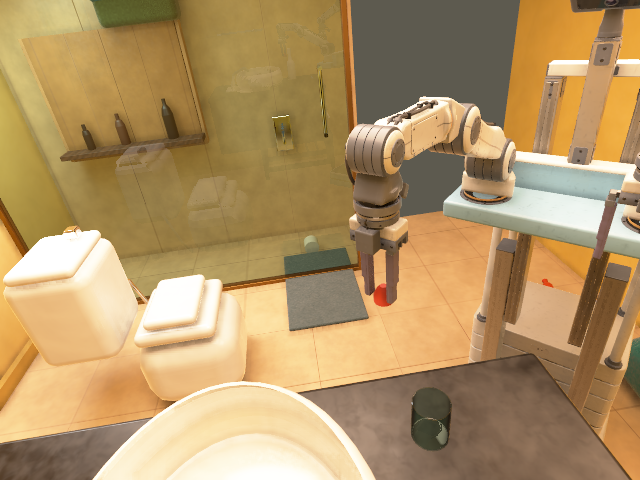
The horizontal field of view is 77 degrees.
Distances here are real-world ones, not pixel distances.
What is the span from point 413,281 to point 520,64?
6.033 ft

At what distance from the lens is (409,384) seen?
35.23 inches

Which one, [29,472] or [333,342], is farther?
[333,342]

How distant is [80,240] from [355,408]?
1682 millimetres

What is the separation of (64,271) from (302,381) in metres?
1.292

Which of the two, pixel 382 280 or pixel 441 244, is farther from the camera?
pixel 441 244

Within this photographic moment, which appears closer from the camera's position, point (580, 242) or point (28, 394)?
point (580, 242)

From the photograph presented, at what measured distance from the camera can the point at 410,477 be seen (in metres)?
0.724

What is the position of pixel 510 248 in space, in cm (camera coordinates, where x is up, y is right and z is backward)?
(-2.8, 61.8, -130.3)

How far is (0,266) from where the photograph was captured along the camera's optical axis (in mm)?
2487

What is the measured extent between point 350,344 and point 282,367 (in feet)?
1.399

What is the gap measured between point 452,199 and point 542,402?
1.713ft

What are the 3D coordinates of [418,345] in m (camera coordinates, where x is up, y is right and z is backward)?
(-0.619, 0.578, -2.360)

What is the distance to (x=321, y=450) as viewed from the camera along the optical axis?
0.754m

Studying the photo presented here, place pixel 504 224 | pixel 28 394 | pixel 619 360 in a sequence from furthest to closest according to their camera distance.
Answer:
pixel 28 394 → pixel 619 360 → pixel 504 224

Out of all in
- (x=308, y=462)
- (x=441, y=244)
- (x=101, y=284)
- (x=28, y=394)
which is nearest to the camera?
(x=308, y=462)

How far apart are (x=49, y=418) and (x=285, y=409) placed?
207.4cm

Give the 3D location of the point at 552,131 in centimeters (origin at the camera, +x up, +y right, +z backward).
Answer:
(28.7, 61.5, -106.3)

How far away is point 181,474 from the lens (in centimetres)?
75.9

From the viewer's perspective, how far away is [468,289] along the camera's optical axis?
9.001 ft

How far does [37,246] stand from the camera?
1.936 meters

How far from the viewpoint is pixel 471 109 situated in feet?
2.357

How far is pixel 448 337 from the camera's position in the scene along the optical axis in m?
2.389
